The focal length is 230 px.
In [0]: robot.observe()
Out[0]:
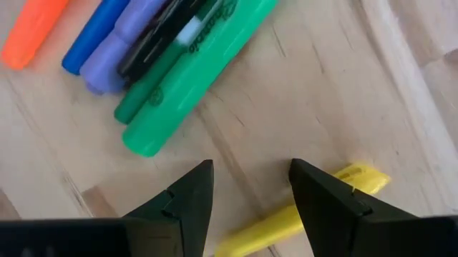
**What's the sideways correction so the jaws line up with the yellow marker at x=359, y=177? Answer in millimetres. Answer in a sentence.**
The side-to-side move that centers the gripper on the yellow marker at x=359, y=177 is 44 mm to the right.

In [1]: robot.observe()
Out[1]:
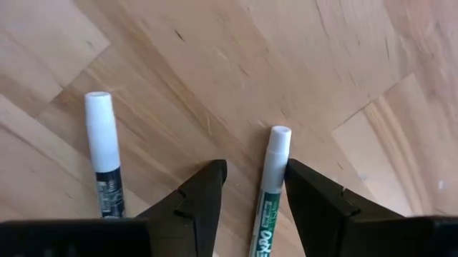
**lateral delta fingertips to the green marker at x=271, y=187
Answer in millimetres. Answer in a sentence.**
The lateral offset of the green marker at x=271, y=187 from the gripper fingertips is 5 mm to the right.

